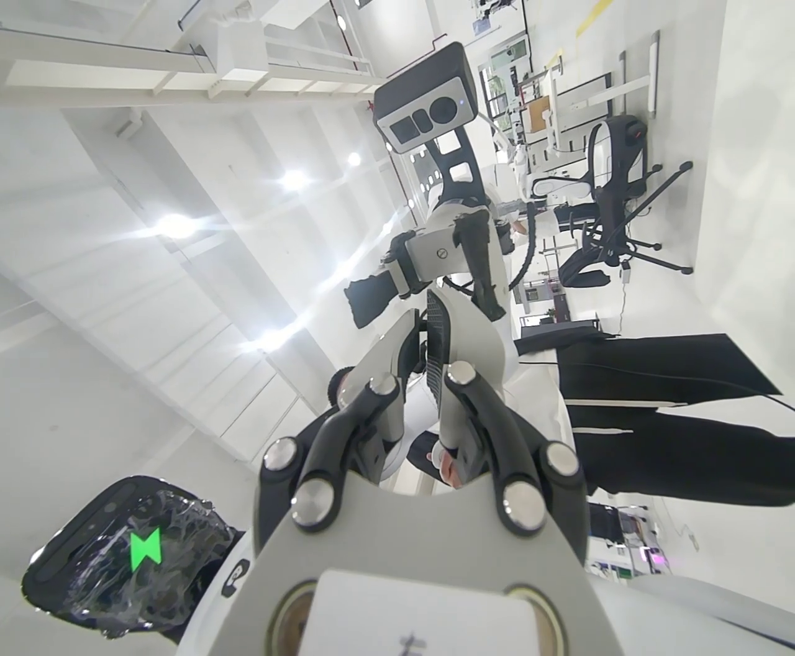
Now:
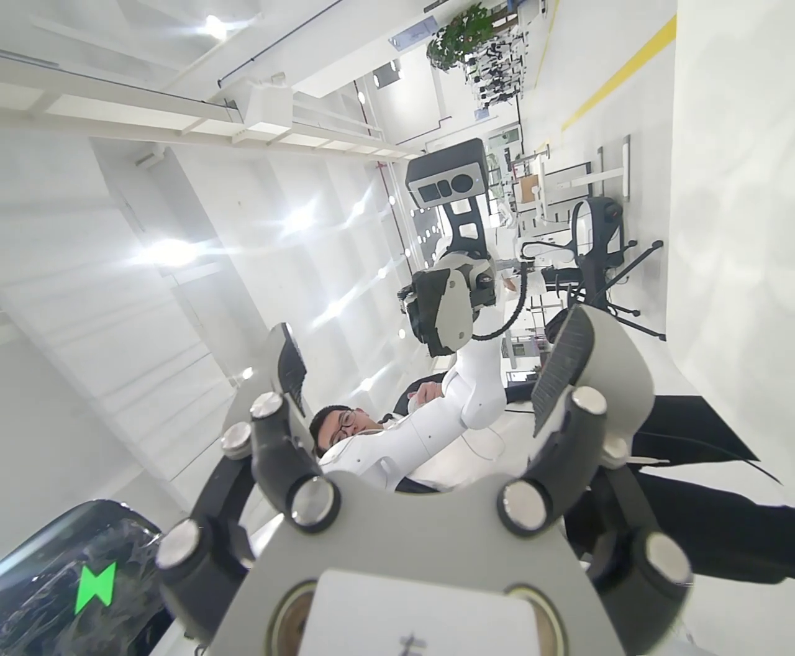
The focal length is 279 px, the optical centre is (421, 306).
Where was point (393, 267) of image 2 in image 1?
[398, 221]
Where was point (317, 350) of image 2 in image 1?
[331, 312]
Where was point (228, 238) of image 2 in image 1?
[226, 207]
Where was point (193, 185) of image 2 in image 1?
[178, 152]
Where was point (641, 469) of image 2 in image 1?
[657, 410]
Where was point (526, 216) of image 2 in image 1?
[537, 148]
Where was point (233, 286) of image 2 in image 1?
[240, 256]
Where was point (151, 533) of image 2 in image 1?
[187, 500]
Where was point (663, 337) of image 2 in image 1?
[688, 269]
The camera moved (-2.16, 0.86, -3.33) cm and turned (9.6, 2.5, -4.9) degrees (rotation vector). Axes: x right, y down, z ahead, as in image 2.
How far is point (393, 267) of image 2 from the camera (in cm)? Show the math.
Same point in image 1: (398, 221)
Lens distortion: small
Without the rotation = (398, 221) rotated by (-9.6, -2.5, 4.9) degrees = (392, 268)
Parallax in x = 392 - 393 = -1 px, too small to triangulate
Estimated depth ~ 714.1 cm
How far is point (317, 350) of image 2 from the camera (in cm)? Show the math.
Same point in image 1: (331, 312)
Lens distortion: small
Without the rotation = (331, 312) rotated by (-9.6, -2.5, 4.9) degrees = (314, 351)
Parallax in x = 314 - 317 = -3 px, too small to triangulate
Estimated depth ~ 513.5 cm
